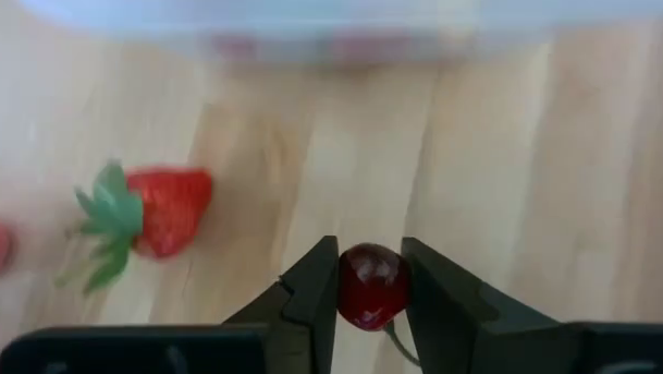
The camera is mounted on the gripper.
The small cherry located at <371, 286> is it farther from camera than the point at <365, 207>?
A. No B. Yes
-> A
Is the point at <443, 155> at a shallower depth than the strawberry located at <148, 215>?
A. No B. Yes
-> A
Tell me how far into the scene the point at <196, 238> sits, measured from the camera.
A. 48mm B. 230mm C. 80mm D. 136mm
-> D
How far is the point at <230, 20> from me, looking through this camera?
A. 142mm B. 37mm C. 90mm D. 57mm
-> A
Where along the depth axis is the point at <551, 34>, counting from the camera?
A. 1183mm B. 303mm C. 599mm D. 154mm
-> D
